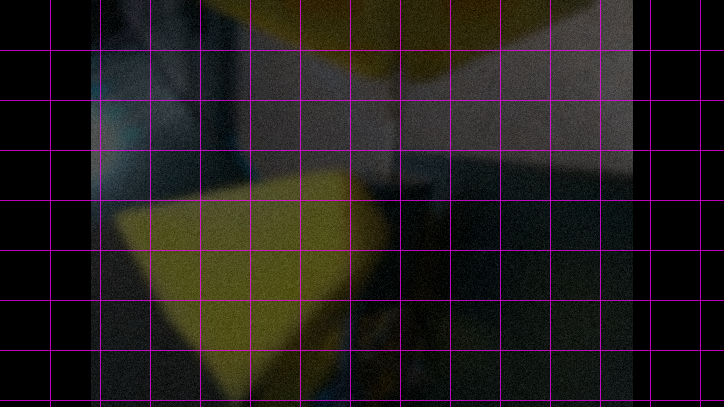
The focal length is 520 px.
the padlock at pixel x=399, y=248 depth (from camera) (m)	0.10
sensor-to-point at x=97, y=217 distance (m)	0.67
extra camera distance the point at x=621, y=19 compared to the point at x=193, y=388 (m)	0.10
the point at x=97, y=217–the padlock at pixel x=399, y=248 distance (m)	0.67
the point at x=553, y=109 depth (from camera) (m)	0.23
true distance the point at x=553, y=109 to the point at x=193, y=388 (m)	0.20
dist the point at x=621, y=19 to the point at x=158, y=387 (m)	0.19
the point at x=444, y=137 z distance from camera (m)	0.31
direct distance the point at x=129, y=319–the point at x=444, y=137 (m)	0.25
